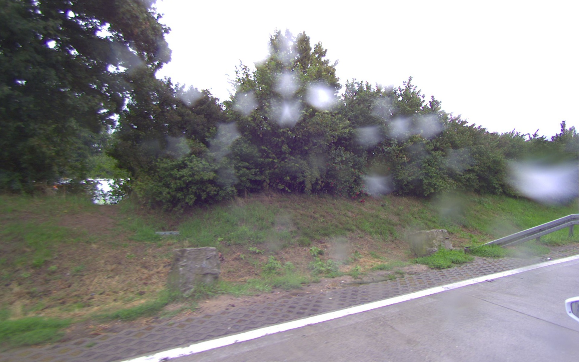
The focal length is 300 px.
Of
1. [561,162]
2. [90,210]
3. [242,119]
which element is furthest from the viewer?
[561,162]

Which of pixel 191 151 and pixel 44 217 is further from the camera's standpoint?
pixel 191 151

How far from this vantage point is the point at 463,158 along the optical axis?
13.0m

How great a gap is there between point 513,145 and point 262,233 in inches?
585

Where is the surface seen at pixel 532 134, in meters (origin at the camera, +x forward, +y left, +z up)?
(17.81, -14.44, 2.83)

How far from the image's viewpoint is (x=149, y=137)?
8.49 m

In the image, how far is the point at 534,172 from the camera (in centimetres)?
1499

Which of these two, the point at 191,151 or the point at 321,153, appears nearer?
the point at 191,151

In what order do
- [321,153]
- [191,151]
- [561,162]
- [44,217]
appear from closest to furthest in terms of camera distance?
[44,217] → [191,151] → [321,153] → [561,162]

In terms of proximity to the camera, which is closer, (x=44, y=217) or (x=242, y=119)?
(x=44, y=217)

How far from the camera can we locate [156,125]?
8.33 metres

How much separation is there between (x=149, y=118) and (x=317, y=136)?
4.90m

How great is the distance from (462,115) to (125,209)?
13919mm

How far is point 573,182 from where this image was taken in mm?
18451

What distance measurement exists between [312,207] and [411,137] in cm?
511

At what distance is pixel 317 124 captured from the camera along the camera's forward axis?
30.1ft

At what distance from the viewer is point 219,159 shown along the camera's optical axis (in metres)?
7.83

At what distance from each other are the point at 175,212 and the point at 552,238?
415 inches

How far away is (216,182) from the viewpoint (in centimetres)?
835

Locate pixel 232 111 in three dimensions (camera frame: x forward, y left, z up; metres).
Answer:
(8.88, 1.76, 2.05)

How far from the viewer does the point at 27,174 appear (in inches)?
262

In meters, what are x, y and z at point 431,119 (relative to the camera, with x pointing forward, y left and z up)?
(12.27, -5.80, 2.53)

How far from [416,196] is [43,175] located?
12.2 metres
